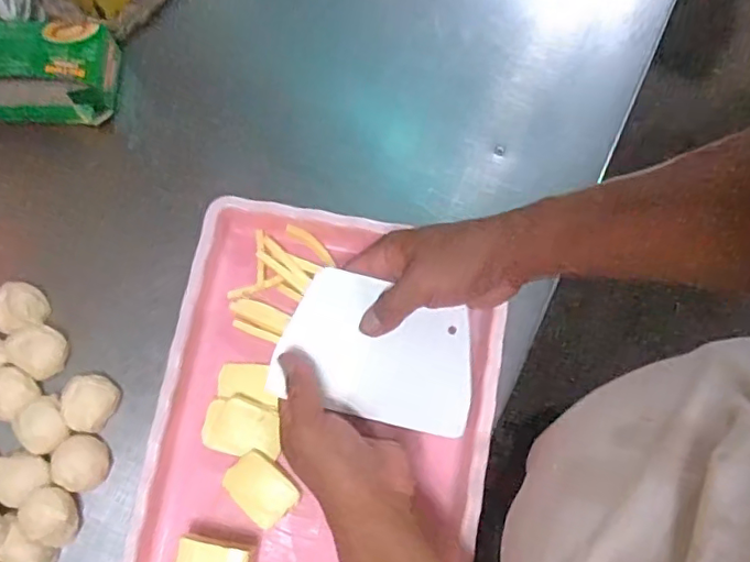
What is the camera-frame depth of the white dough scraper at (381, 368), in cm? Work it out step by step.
Opposite edges: (273, 352), (471, 401)
Physical size across the view ≈ 15.4 cm
Size in pixels = √((471 - 273)² + (401 - 352)²) = 204 px
Focal length ≈ 620 px
Distance from the camera = focal length × physical size / size in pixels = 620 × 15.4 / 204 = 46.8 cm
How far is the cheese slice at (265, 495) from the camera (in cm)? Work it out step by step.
Opposite edges: (235, 462), (285, 515)
Physical size across the view ≈ 6.2 cm
Size in pixels = √((285 - 235)² + (515 - 462)²) = 73 px
Distance from the camera = focal length × physical size / size in pixels = 620 × 6.2 / 73 = 52.7 cm
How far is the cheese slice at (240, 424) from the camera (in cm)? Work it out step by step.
Opposite edges: (201, 429), (279, 429)
Physical size across the view ≈ 6.7 cm
Size in pixels = 279 - 201 = 78 px
Distance from the camera = focal length × physical size / size in pixels = 620 × 6.7 / 78 = 53.3 cm
